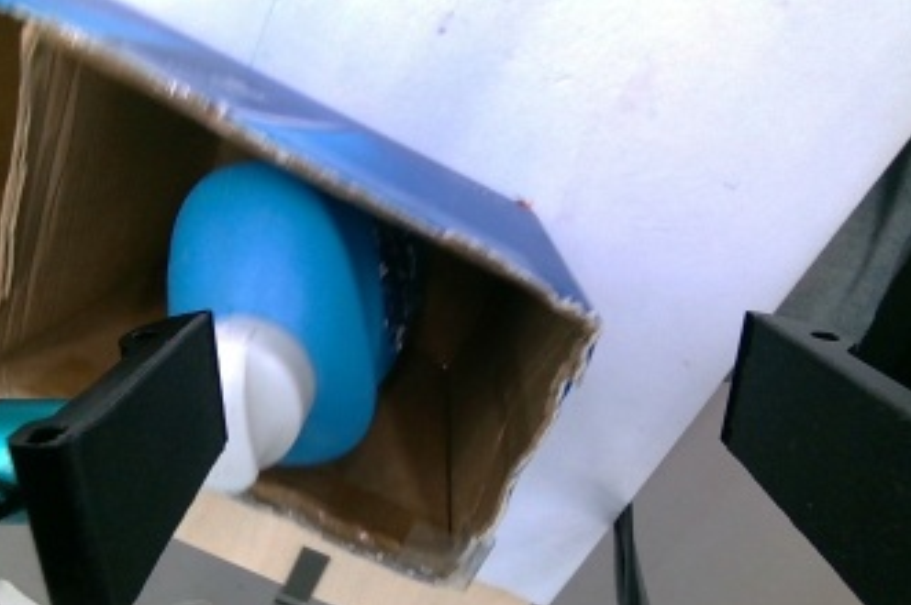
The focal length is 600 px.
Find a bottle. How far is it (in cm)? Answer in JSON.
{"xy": [279, 314], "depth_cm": 14.0}
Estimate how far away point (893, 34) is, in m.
0.268
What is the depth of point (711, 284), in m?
0.315
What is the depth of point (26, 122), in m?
0.137
